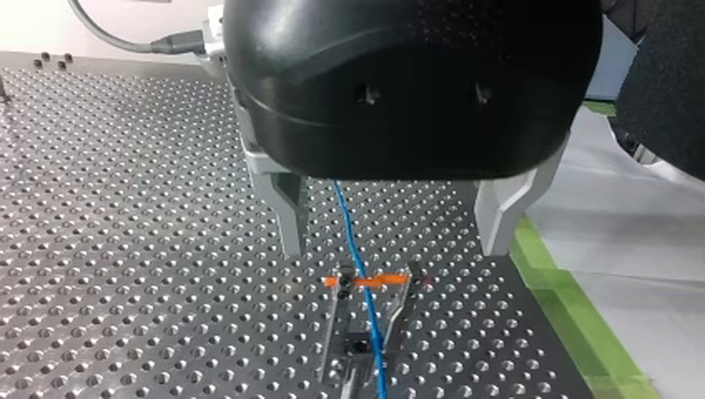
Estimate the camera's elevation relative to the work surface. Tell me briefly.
It's 286 mm up.

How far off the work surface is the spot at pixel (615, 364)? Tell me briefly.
Its height is 0 mm.

